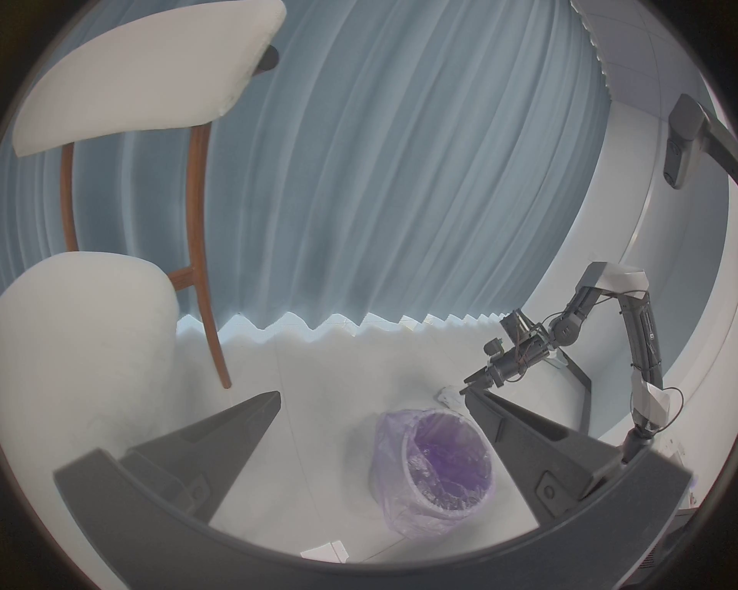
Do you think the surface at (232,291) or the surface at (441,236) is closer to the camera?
the surface at (232,291)

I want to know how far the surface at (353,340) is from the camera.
858 millimeters

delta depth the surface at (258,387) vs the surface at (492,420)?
467 millimeters

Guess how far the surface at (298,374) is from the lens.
626 millimeters

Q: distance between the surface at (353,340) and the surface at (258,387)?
435 millimeters

